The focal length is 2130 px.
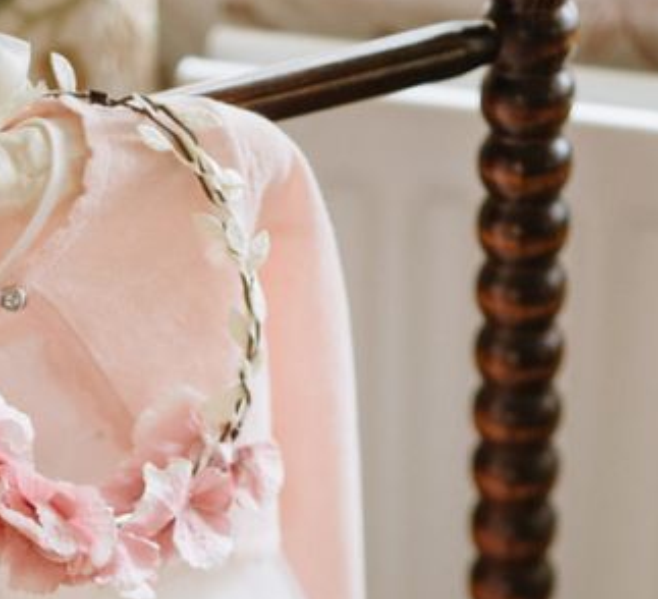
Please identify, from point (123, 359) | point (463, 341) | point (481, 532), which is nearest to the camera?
point (123, 359)

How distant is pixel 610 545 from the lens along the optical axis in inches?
57.4

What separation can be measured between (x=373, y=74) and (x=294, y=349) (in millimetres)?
147

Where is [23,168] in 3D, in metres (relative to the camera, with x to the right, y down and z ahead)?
(-0.14, -0.06, 0.95)

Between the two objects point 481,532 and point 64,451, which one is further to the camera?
point 481,532

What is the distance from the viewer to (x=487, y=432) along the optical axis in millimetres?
1183

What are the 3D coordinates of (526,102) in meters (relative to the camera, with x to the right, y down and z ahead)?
(0.10, -0.10, 1.10)

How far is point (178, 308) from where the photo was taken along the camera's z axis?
3.28ft

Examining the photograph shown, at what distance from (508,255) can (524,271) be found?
1cm

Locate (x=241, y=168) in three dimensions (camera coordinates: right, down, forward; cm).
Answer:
(-4, -6, 101)

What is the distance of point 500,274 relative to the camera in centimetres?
114

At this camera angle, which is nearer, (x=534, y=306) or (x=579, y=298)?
(x=534, y=306)

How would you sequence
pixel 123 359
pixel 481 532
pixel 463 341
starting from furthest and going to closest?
1. pixel 463 341
2. pixel 481 532
3. pixel 123 359

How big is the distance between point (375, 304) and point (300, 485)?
308mm

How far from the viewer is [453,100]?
4.51ft

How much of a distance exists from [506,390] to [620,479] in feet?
0.98

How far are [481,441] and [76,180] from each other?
0.34m

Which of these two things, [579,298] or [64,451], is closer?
[64,451]

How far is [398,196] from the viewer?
1.40 meters

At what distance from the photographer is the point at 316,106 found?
1066 mm

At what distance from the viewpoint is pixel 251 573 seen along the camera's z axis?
110 cm

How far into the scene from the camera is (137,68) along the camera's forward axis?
1.32 metres

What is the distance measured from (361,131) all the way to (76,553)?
0.55 meters
